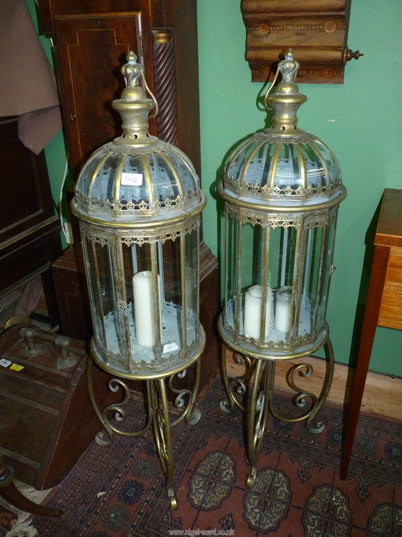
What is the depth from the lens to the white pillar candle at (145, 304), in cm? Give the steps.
Edge pixels: (145, 270), (149, 347)
Physical span across the line of sight ≈ 20.8 cm
Span in the image = sqrt((149 - 145)^2 + (347 - 270)^2) = 77 px
Focal length ≈ 470 px
Depth = focal length * physical span / span in the image = 470 * 20.8 / 77 = 127.0 cm
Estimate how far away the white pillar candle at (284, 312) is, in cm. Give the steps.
Edge pixels: (284, 286), (281, 332)
Physical span across the line of sight ≈ 13.6 cm
Span in the image = sqrt((284 - 281)^2 + (332 - 286)^2) = 46 px
Depth = focal length * physical span / span in the image = 470 * 13.6 / 46 = 139.0 cm
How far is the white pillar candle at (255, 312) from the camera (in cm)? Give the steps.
Edge pixels: (259, 285), (256, 339)
Physical span across the line of sight ≈ 16.0 cm
Span in the image = sqrt((259 - 256)^2 + (339 - 285)^2) = 54 px
Depth = focal length * physical span / span in the image = 470 * 16.0 / 54 = 139.3 cm
